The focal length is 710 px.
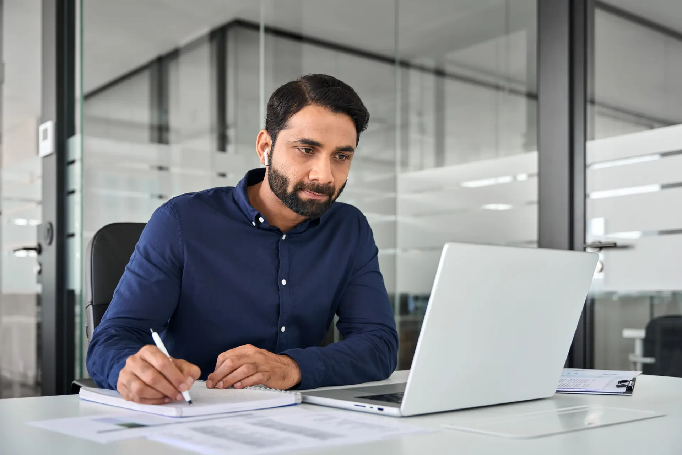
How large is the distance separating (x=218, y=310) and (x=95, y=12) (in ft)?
7.34

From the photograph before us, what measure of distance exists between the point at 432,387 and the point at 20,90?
344cm

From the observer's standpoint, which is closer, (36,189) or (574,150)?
(574,150)

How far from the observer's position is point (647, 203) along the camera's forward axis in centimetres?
237

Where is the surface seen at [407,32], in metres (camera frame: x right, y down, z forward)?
(0.32, -0.95, 3.46)

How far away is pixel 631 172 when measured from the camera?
2416mm

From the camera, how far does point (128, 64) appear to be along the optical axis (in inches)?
127

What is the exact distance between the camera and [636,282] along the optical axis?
7.77ft

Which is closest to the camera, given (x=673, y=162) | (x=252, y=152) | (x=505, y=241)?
(x=673, y=162)

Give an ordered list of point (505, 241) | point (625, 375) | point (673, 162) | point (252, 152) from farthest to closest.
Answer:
point (252, 152) > point (505, 241) > point (673, 162) > point (625, 375)

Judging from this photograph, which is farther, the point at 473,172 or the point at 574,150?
the point at 473,172

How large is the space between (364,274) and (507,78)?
1542 mm

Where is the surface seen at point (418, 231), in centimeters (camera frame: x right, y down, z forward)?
(36, 2, 335)

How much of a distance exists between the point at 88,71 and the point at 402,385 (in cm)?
256

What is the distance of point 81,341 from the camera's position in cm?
313

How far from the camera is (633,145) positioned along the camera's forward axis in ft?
7.94

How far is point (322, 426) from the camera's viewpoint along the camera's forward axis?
88cm

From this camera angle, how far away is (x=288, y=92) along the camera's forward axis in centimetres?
163

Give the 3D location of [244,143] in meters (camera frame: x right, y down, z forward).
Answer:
(-0.45, -0.40, 3.35)

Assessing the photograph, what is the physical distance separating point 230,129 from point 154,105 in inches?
14.2

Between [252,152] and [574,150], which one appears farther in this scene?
[252,152]

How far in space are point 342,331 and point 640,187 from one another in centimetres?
130

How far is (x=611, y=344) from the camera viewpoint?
95.9 inches
